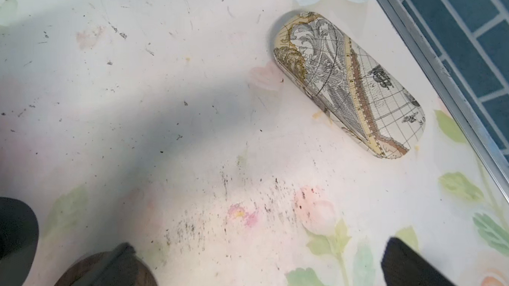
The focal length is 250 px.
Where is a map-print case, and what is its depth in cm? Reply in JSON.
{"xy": [349, 84], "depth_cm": 22.9}
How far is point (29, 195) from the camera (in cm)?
22.9
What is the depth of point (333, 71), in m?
0.231
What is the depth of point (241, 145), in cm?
24.7
